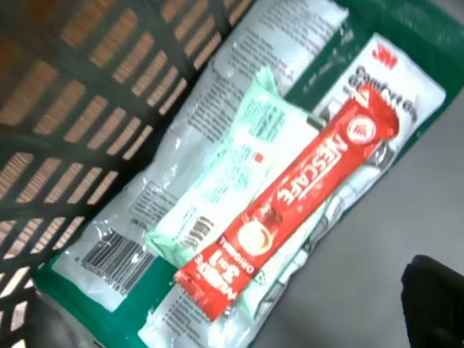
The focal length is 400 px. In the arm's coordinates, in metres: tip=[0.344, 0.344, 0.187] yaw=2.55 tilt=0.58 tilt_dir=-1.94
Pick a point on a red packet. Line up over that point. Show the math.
Red packet: at (217, 272)
Where the gripper would land: (227, 224)
Error right in the image ≈ -0.004 m
Error up in the image ≈ -0.026 m
Image right, in the arm's axes = (cos(yaw), sin(yaw)) = (cos(2.55), sin(2.55)) = (-0.830, 0.558)
Image up, in the arm's axes = (-sin(yaw), cos(yaw)) = (-0.558, -0.830)
Move = error right * image right + error up * image up = -0.004 * (-0.830, 0.558) + (-0.026) * (-0.558, -0.830) = (0.018, 0.019) m
New position = tip + move = (0.344, 0.344) + (0.018, 0.019) = (0.362, 0.363) m
Distance to move = sqrt(0.018^2 + 0.019^2) = 0.026 m
Lined up before moving (within 0.02 m)? 0.026 >= 0.02, so no
